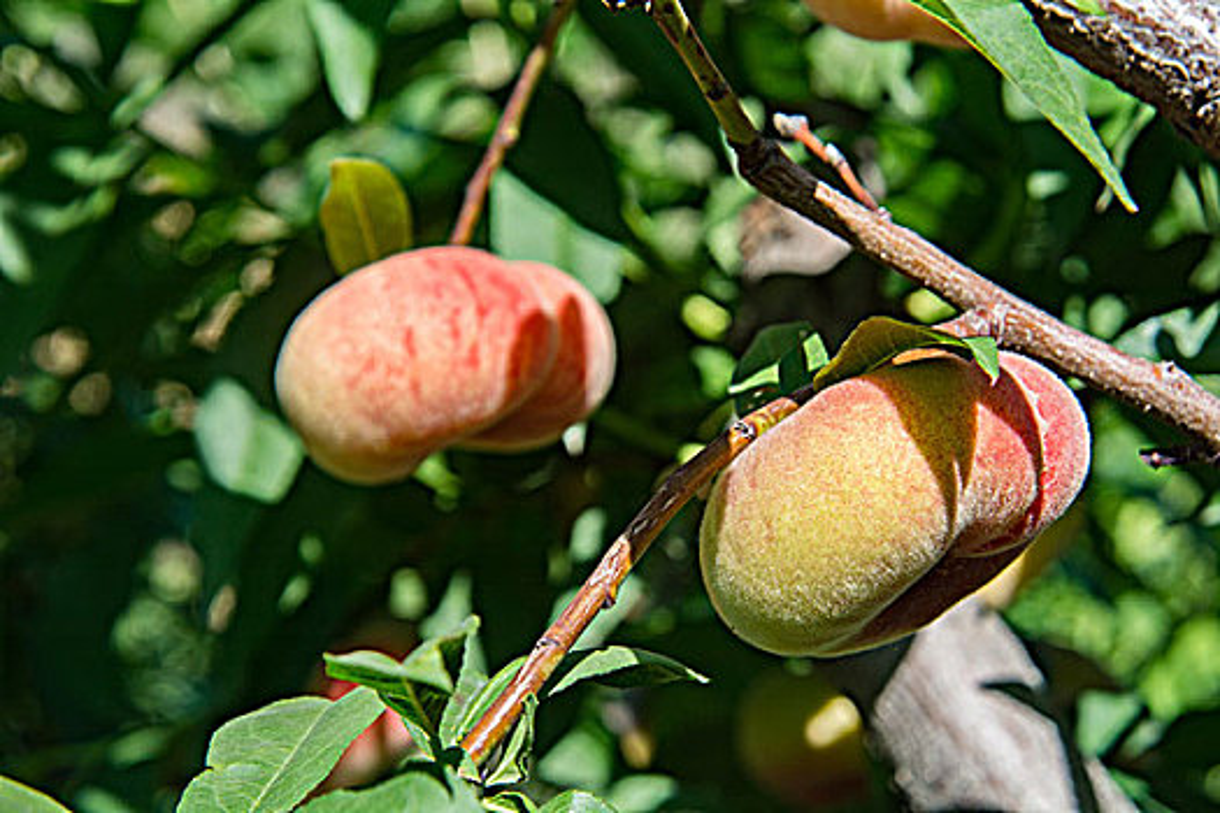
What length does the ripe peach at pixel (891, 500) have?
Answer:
about 6.7 cm
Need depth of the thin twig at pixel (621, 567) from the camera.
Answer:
about 33.8 cm
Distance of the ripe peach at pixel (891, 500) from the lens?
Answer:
about 34.6 cm
